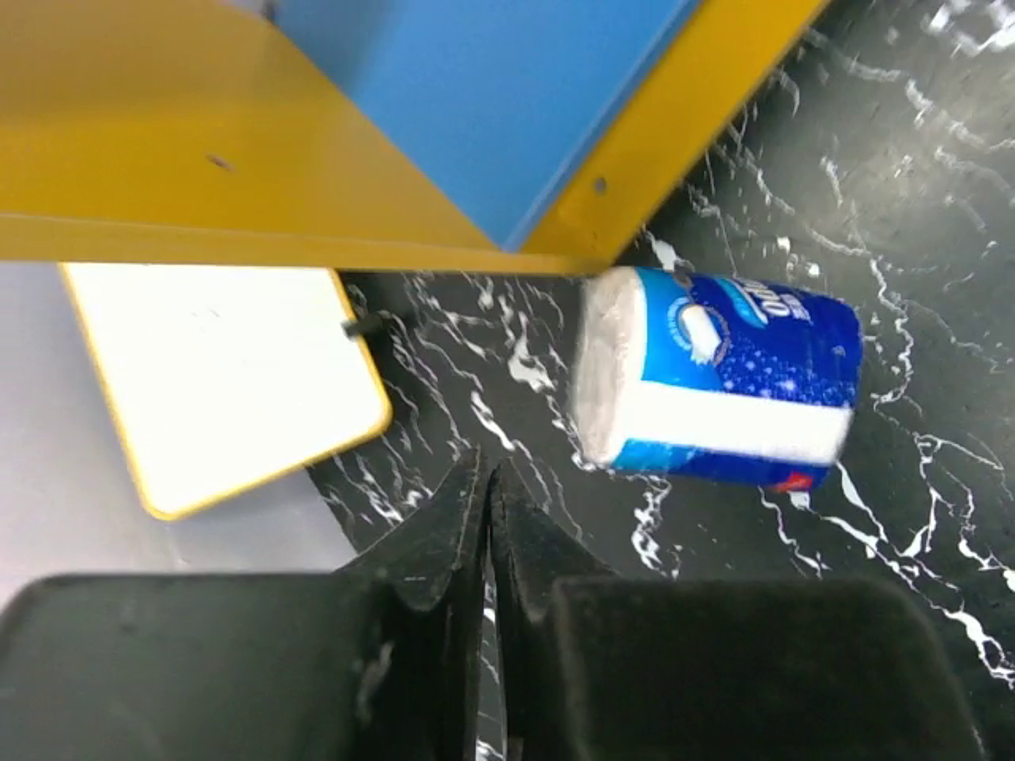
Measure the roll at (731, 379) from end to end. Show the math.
Physical size ≈ 13.1 cm
Endpoints: (576, 359), (856, 396)
Size in the image = √((856 - 576)² + (396 - 359)²) = 282 px
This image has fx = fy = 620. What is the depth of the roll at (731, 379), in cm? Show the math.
Depth = focal length · physical size / size in the image = 620 · 13.1 / 282 = 28.8 cm
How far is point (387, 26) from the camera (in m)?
0.305
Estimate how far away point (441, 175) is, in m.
0.300
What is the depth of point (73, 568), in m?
0.445
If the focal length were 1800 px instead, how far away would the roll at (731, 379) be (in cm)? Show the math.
Depth = focal length · physical size / size in the image = 1800 · 13.1 / 282 = 83.6 cm
